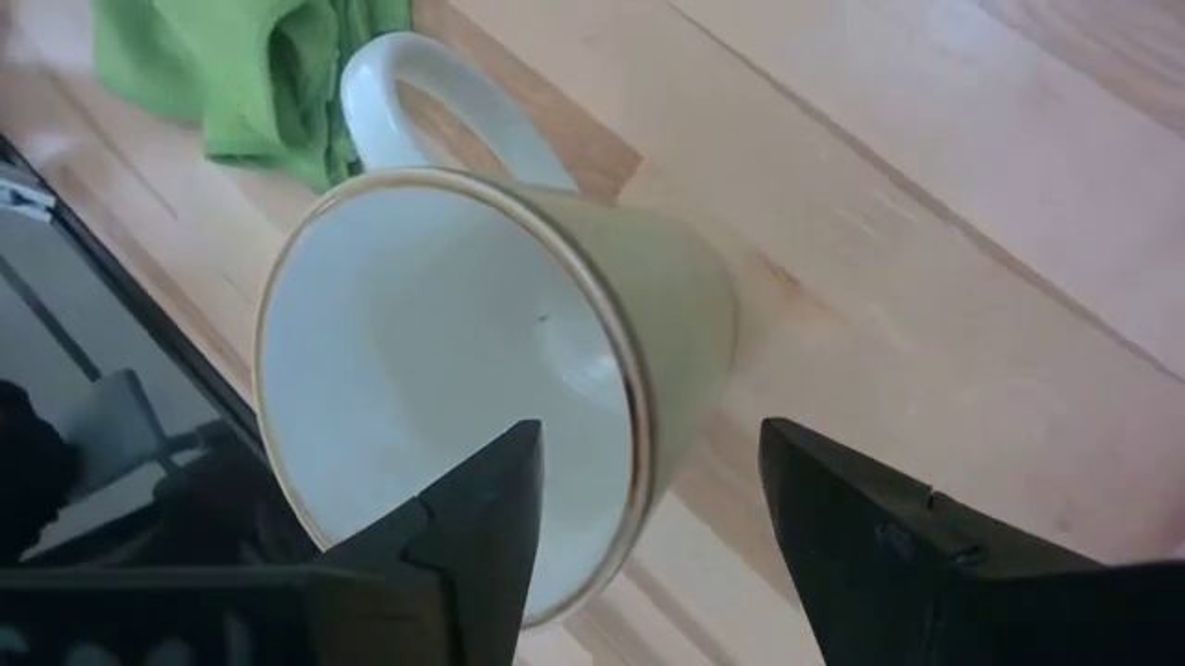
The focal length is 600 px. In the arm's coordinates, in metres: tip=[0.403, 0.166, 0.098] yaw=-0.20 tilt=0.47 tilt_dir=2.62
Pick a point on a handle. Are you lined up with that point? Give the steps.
Handle: pixel (410, 58)
Where the gripper would land: (764, 332)
Gap right in the image ≈ -0.066 m
Gap up in the image ≈ 0.074 m
Image right, in the arm's axes = (cos(yaw), sin(yaw)) = (cos(-0.20), sin(-0.20)) = (0.980, -0.199)
Image up, in the arm's axes = (-sin(yaw), cos(yaw)) = (0.199, 0.980)
Move = gap right × image right + gap up × image up = -0.066 × (0.980, -0.199) + 0.074 × (0.199, 0.980) = (-0.050, 0.086) m
New position = tip + move = (0.403, 0.166) + (-0.050, 0.086) = (0.353, 0.252) m
Length of the move = √((-0.050)² + 0.086²) = 0.099 m
Lined up (within 0.02 m)? 0.099 ≥ 0.02, so no
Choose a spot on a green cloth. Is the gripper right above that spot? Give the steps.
Green cloth: pixel (228, 65)
Where the gripper would land: (764, 332)
Gap right in the image ≈ -0.195 m
Gap up in the image ≈ 0.094 m
Image right, in the arm's axes = (cos(yaw), sin(yaw)) = (cos(-0.20), sin(-0.20)) = (0.980, -0.199)
Image up, in the arm's axes = (-sin(yaw), cos(yaw)) = (0.199, 0.980)
Move = gap right × image right + gap up × image up = -0.195 × (0.980, -0.199) + 0.094 × (0.199, 0.980) = (-0.172, 0.131) m
New position = tip + move = (0.403, 0.166) + (-0.172, 0.131) = (0.231, 0.297) m
Length of the move = √((-0.172)² + 0.131²) = 0.216 m
Lined up (within 0.02 m)? 0.216 ≥ 0.02, so no
